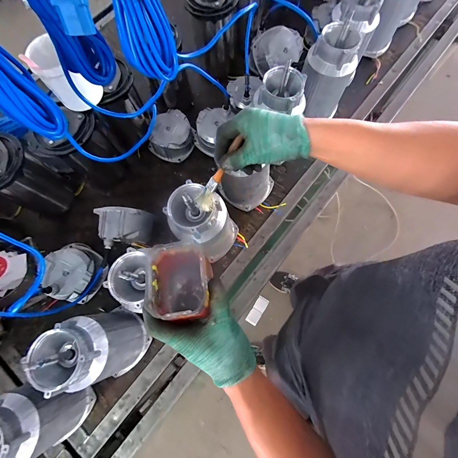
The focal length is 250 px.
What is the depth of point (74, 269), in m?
0.566
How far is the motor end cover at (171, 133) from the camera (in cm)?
71.8
